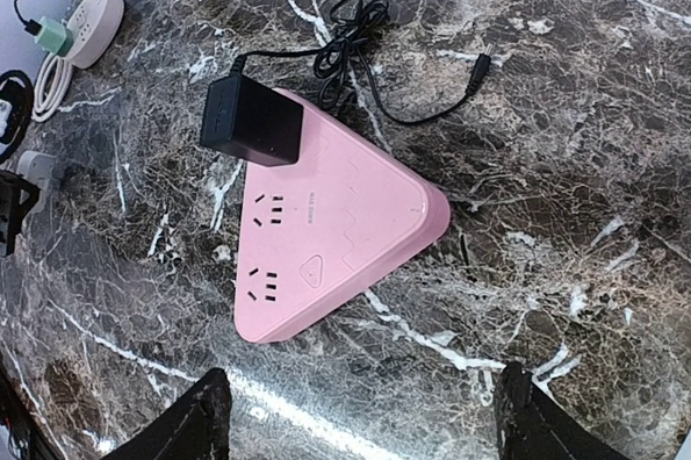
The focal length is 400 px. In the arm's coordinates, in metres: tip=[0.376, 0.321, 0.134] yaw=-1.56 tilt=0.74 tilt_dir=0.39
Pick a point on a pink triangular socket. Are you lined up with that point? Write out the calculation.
Pink triangular socket: at (337, 223)
Going straight down, the gripper lands at: (433, 333)
Gap right in the picture: about -0.039 m
Gap up in the picture: about 0.057 m
Picture right, in the arm's axes = (cos(yaw), sin(yaw)) = (cos(-1.56), sin(-1.56)) = (0.011, -1.000)
Picture up, in the arm's axes = (-sin(yaw), cos(yaw)) = (1.000, 0.011)
Move = gap right * picture right + gap up * picture up = -0.039 * (0.011, -1.000) + 0.057 * (1.000, 0.011) = (0.057, 0.040) m
Target = tip + move = (0.376, 0.321) + (0.057, 0.040) = (0.433, 0.361) m
Distance to move = sqrt(0.057^2 + 0.040^2) = 0.070 m
Lined up (within 0.02 m)? 0.070 >= 0.02, so no
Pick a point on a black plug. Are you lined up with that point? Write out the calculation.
Black plug: at (250, 124)
Going straight down, the gripper lands at: (433, 333)
Gap right in the picture: about -0.071 m
Gap up in the picture: about 0.100 m
Picture right, in the arm's axes = (cos(yaw), sin(yaw)) = (cos(-1.56), sin(-1.56)) = (0.011, -1.000)
Picture up, in the arm's axes = (-sin(yaw), cos(yaw)) = (1.000, 0.011)
Move = gap right * picture right + gap up * picture up = -0.071 * (0.011, -1.000) + 0.100 * (1.000, 0.011) = (0.099, 0.072) m
Target = tip + move = (0.376, 0.321) + (0.099, 0.072) = (0.475, 0.393) m
Distance to move = sqrt(0.099^2 + 0.072^2) = 0.122 m
Lined up (within 0.02 m)? 0.122 >= 0.02, so no
